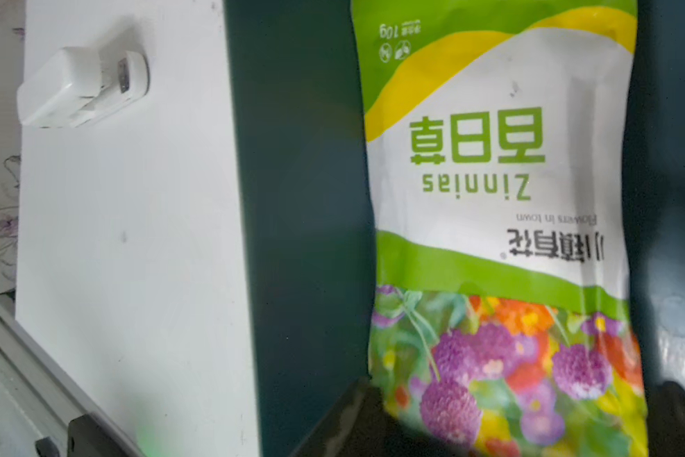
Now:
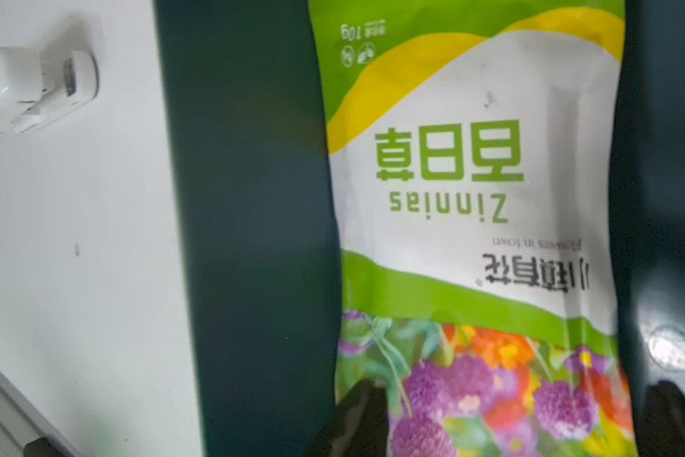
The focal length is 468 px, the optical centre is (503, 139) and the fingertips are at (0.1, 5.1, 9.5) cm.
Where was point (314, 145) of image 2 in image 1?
[352, 134]
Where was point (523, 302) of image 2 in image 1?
[543, 272]
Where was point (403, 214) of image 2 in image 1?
[435, 194]
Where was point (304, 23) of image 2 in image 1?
[346, 23]
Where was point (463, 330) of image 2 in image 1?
[488, 301]
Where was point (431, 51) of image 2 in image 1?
[462, 47]
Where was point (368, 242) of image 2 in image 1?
[401, 222]
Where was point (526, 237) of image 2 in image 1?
[547, 212]
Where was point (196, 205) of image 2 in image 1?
[255, 182]
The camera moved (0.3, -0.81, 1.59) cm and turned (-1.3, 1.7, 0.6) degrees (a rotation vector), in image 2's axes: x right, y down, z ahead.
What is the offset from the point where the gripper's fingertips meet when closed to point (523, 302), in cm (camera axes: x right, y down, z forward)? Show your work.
Match in image 1: (543, 272)
Lens distortion: small
With the camera's turn undone = (543, 272) rotated by (1.3, -1.7, -0.6) degrees = (530, 260)
Shift in y = 260 − 302 = -42 px
Pixels from centre = 260 − 139 = 121 px
Depth = (focal length × move down − pixels from centre × move ahead) / shift = (468 × (-0.81) − 121 × 1.59) / (-42) = (-379.08 − 192.39) / (-42) = -571.47 / (-42) = 13.6 cm
Right of the camera ≈ 0.6 cm
Down from the camera ≈ 4.4 cm
From the fingertips = (right, down, depth) − fingertips = (0.6, 4.4, 13.6) − (0.1, 5.1, 9.5) = (0.5, -0.7, 4.1) cm
Between the fingers? no
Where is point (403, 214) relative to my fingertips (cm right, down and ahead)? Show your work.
Match in image 1: (435, 194)
Lens distortion: small
With the camera's turn undone = (435, 194) rotated by (1.3, -1.7, -0.6) degrees = (421, 184)
Shift in y = 184 − 214 = -30 px
Pixels from centre = 184 − 139 = 45 px
Depth = (focal length × move down − pixels from centre × move ahead) / shift = (468 × (-0.81) − 45 × 1.59) / (-30) = (-379.08 − 71.55) / (-30) = -450.63 / (-30) = 15.0 cm
Right of the camera ≈ -3.2 cm
Down from the camera ≈ 2.2 cm
From the fingertips = (right, down, depth) − fingertips = (-3.2, 2.2, 15.0) − (0.1, 5.1, 9.5) = (-3.3, -2.9, 5.5) cm
Between the fingers? no
